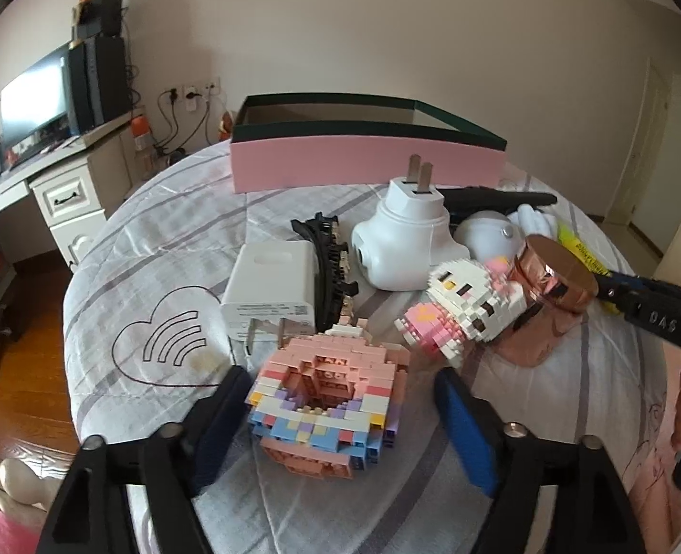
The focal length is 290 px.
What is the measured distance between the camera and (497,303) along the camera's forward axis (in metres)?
0.101

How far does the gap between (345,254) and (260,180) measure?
124mm

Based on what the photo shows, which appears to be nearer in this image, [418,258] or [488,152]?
[418,258]

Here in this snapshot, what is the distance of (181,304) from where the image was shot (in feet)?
0.445

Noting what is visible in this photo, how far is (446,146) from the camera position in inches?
9.84

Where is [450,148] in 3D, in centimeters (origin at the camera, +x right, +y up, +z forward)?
(10.6, 12.6, 25.2)

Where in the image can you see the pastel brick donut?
[325,401]

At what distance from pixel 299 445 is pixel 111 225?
239 millimetres

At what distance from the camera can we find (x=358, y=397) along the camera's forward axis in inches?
3.41

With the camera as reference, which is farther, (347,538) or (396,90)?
(396,90)

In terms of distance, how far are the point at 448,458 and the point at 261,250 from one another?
12.4 centimetres

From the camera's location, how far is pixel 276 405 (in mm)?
84

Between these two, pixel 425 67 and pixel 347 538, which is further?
pixel 425 67

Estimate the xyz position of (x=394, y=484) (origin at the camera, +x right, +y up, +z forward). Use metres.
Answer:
(0.018, -0.069, 0.079)

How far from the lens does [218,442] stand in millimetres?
72

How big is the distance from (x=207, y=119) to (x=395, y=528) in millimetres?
1419

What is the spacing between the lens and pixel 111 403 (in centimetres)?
9.1

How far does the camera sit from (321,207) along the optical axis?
21.7 centimetres
